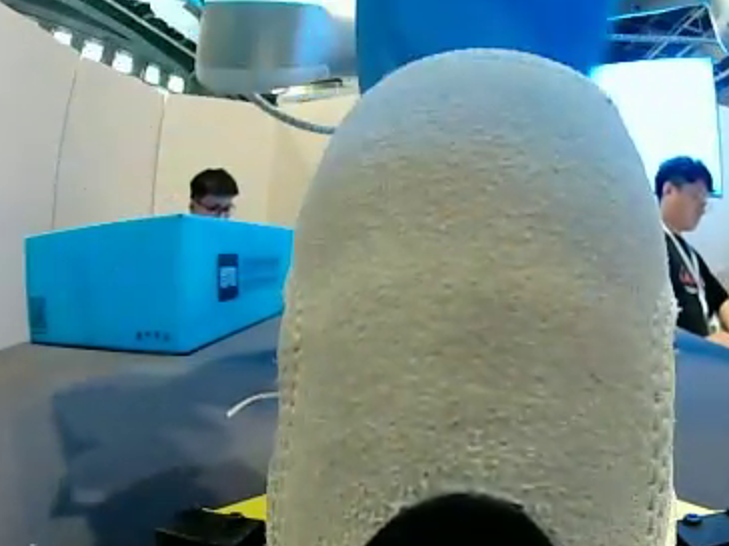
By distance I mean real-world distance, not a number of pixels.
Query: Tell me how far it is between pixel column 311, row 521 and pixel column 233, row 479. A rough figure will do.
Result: 14 cm
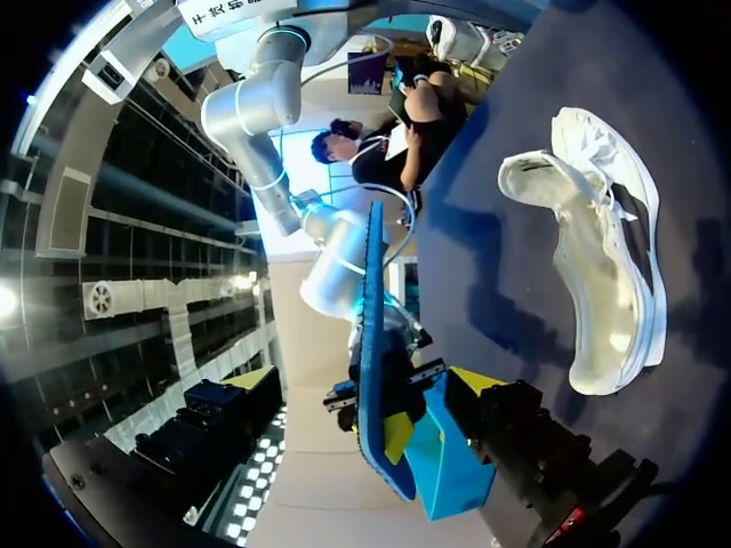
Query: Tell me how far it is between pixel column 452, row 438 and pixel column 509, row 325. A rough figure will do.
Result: 23 cm
